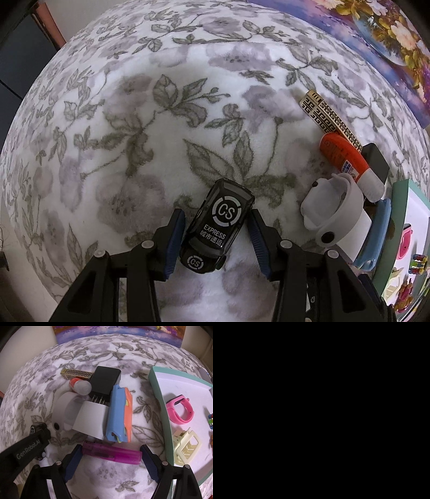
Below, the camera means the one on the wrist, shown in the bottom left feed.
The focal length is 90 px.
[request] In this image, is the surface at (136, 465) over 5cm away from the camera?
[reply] Yes.
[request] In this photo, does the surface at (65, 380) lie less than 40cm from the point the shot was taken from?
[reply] Yes.
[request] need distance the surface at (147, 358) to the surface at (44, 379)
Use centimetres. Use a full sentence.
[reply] The distance separating the surface at (147, 358) and the surface at (44, 379) is roughly 28.3cm.
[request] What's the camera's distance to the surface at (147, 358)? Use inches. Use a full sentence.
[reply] The camera is separated from the surface at (147, 358) by 6.9in.
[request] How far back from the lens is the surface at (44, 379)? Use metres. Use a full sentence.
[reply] The surface at (44, 379) sits 0.191m from the camera.
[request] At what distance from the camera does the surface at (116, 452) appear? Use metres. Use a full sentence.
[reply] The estimated depth of the surface at (116, 452) from the camera is 0.098m.
